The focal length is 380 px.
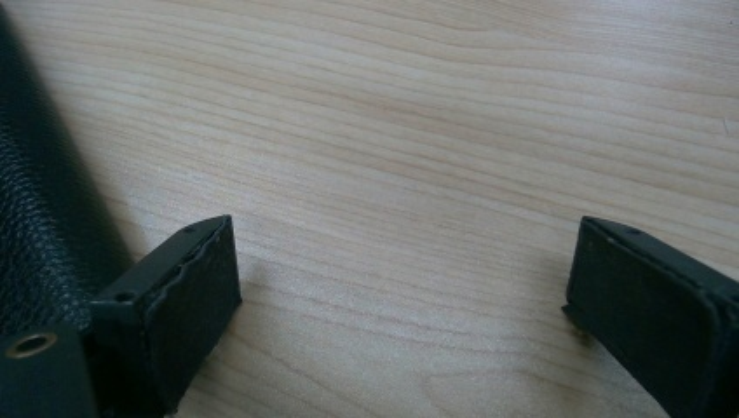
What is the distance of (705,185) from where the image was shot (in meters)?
0.112

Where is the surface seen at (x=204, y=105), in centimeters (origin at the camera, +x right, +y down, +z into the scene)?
(-5.6, -3.5, 12.9)

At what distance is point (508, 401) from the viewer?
0.086m

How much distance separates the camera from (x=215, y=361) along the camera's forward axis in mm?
90

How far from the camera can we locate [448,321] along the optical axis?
3.71 inches

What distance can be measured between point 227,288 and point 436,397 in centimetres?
5.3

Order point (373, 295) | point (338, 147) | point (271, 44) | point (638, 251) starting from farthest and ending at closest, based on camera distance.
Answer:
point (271, 44), point (338, 147), point (373, 295), point (638, 251)

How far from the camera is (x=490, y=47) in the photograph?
0.140 metres

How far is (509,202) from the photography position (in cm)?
11.0

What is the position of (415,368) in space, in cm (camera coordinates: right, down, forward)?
(1.1, 3.8, 8.9)

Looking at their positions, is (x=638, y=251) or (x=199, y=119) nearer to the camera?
(x=638, y=251)

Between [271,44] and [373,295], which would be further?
[271,44]

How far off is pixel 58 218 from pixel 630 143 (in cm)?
15.9

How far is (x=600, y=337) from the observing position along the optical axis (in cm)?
7.7

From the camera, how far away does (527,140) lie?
120 mm

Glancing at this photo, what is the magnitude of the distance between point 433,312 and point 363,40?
10.3 centimetres

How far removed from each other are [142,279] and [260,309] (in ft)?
0.129
